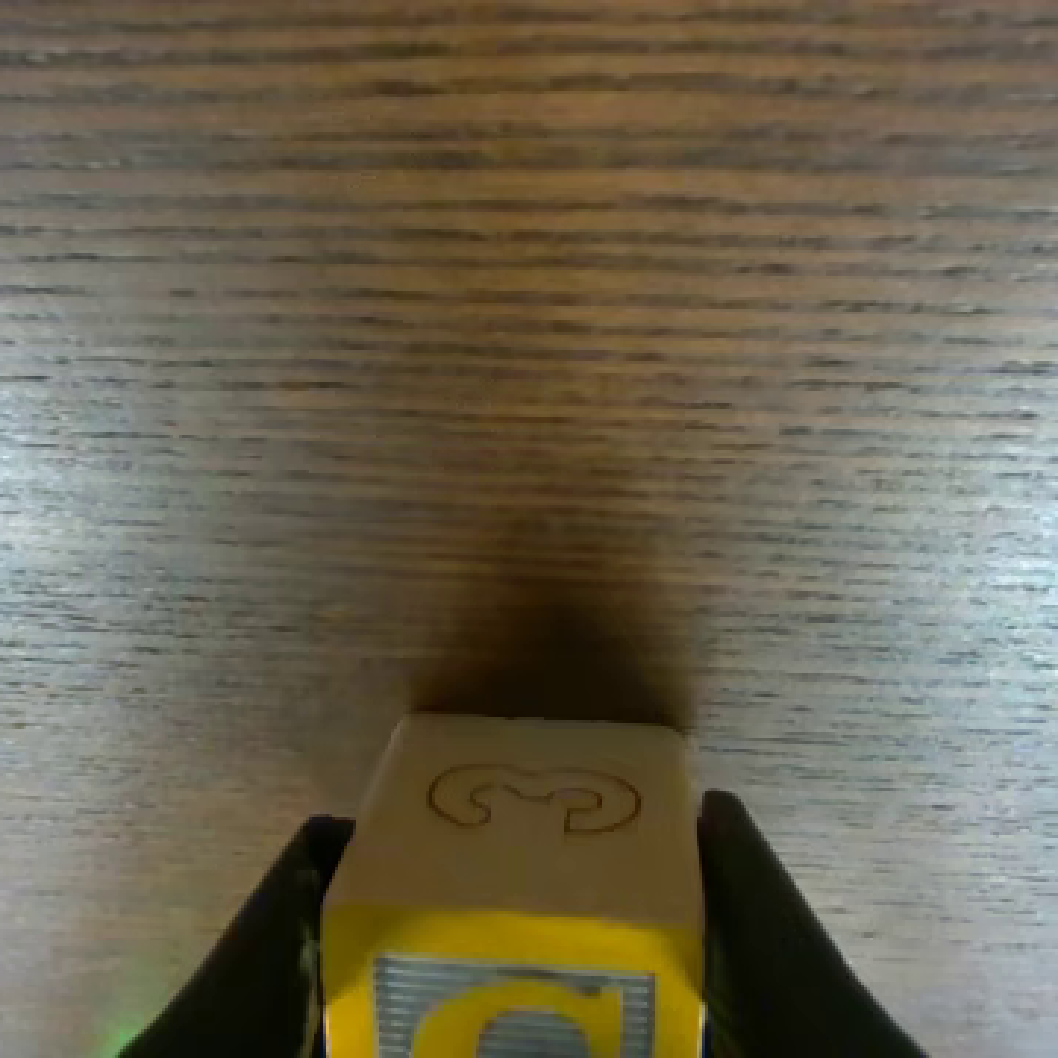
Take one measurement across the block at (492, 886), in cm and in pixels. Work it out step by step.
Real size ≈ 3.0 cm
Endpoints: (330, 886), (700, 886)
Size in the image = 700 − 330 = 370 px
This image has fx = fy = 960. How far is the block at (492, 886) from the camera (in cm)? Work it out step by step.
Distance = focal length × real size ÷ size in the image = 960 × 3.0 ÷ 370 = 7.8 cm
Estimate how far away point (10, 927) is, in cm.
13.9
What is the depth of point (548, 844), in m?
0.080
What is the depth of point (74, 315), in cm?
7.6
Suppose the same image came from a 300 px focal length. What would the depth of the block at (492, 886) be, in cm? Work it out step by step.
Distance = focal length × real size ÷ size in the image = 300 × 3.0 ÷ 370 = 2.4 cm
